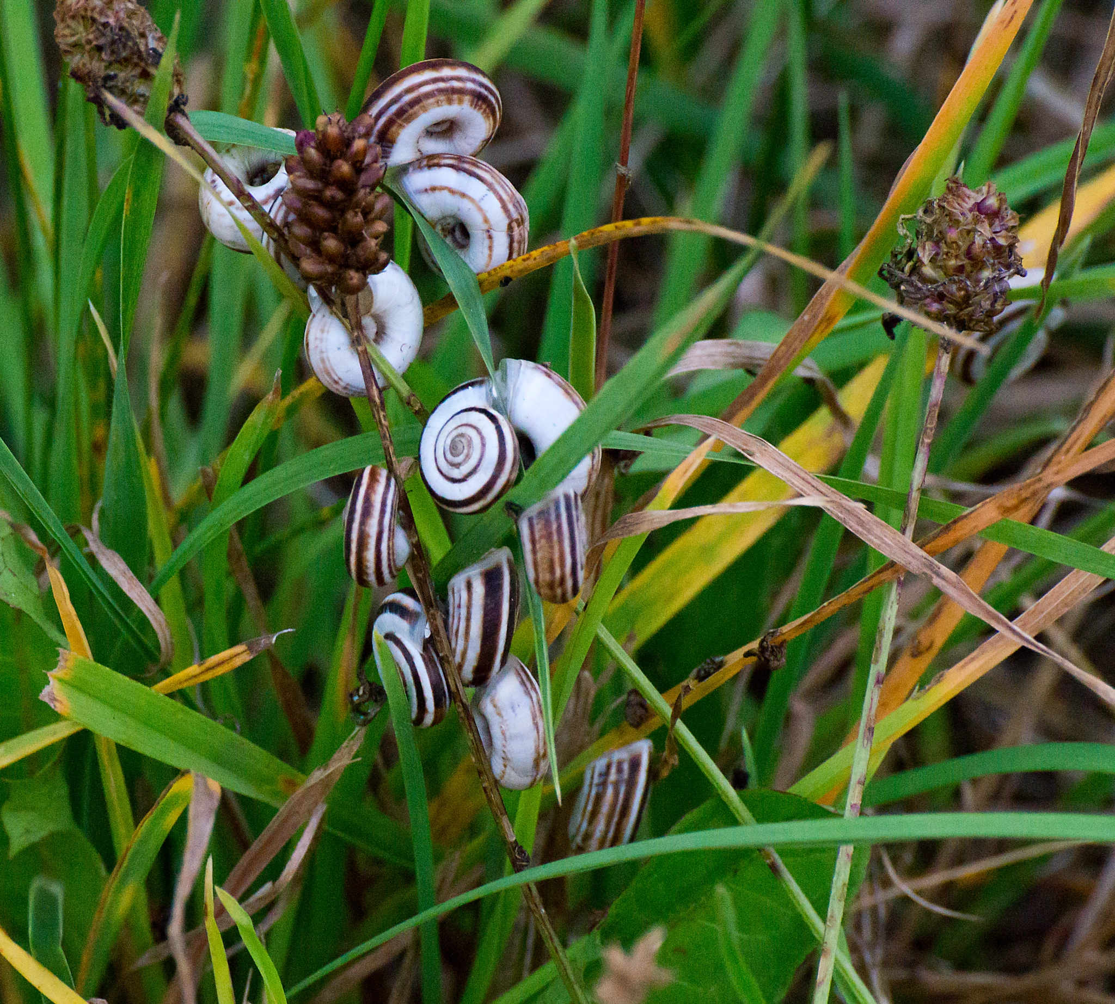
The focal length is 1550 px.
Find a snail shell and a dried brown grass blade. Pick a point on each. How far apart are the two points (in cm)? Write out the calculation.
Snail shell: pixel (483, 615), depth ≈ 19.4 cm
Dried brown grass blade: pixel (864, 525), depth ≈ 21.0 cm
Offset across the image ≈ 5.2 cm
Depth offset = 21.0 - 19.4 = 1.6 cm
Distance = √(offset across the image² + depth offset²) = √(5.2² + 1.6²) = 5.4 cm
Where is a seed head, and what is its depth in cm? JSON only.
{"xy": [337, 203], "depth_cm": 18.3}
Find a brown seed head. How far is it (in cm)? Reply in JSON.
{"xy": [958, 258], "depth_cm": 20.1}
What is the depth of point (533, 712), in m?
0.201
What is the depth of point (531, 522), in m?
0.191
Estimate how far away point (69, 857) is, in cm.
23.6
